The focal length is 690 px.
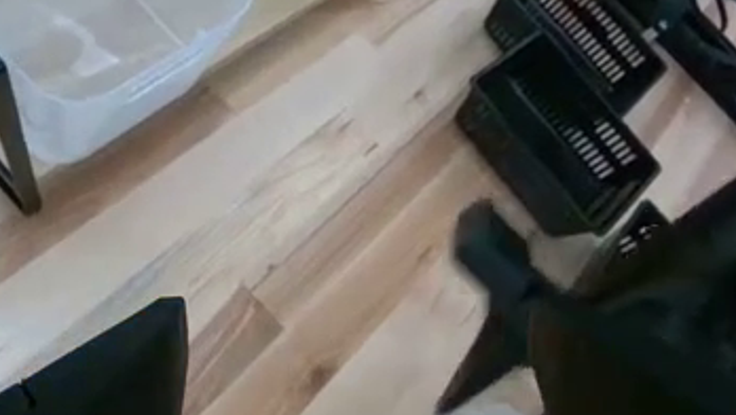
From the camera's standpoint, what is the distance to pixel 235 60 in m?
0.50

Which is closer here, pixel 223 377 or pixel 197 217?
pixel 223 377

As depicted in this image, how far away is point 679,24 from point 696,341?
0.58 meters

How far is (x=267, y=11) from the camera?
47.7 centimetres

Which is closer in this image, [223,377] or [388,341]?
[223,377]

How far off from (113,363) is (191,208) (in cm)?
37.3

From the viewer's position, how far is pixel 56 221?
393 millimetres

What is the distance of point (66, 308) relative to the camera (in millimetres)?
378

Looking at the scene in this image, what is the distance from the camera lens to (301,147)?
50.1 cm

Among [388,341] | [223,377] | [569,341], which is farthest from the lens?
[388,341]

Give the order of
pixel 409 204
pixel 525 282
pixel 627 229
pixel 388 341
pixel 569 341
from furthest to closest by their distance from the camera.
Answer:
pixel 627 229
pixel 409 204
pixel 388 341
pixel 525 282
pixel 569 341

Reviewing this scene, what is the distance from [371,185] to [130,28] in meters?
0.20

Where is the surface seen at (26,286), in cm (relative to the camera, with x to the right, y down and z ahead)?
(-19.5, 4.5, 37.1)

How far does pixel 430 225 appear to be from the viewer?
531 millimetres

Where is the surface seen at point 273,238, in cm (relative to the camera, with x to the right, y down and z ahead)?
(-6.5, 2.1, 46.2)

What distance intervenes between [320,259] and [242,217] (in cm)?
6.2

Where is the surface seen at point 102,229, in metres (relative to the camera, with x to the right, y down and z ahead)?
(-0.163, 0.014, 0.405)

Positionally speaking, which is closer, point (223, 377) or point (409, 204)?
point (223, 377)

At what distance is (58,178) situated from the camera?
40.4 centimetres

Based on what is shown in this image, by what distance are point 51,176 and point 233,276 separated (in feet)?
0.42

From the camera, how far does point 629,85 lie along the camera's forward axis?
2.236 ft

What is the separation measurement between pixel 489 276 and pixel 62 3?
29.9 centimetres

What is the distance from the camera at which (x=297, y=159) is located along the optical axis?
49.5 centimetres
